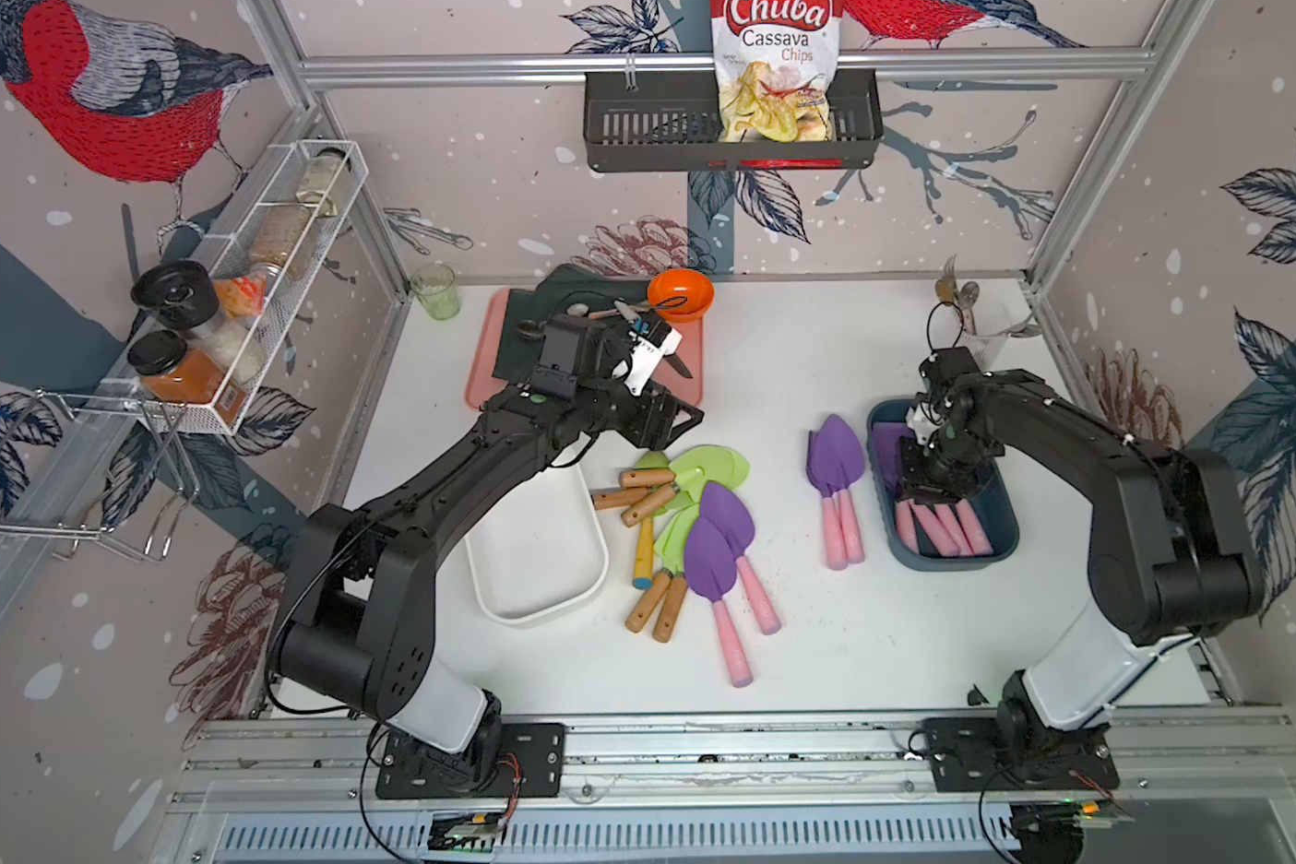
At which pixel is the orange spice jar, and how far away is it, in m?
(170, 368), 0.602 m
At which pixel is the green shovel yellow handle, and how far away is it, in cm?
(641, 576), 84.9 cm
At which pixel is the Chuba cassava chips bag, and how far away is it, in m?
(774, 19), 0.833 m
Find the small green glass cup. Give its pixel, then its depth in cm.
(435, 283), 118.0 cm
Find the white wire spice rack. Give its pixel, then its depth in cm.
(209, 379), 64.2 cm
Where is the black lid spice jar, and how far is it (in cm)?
(181, 293), 62.9 cm
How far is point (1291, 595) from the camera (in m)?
0.768
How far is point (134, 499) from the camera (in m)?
0.698
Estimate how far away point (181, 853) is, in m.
0.705
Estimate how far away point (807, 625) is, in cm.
84.4
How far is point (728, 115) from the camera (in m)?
0.893
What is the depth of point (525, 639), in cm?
83.4
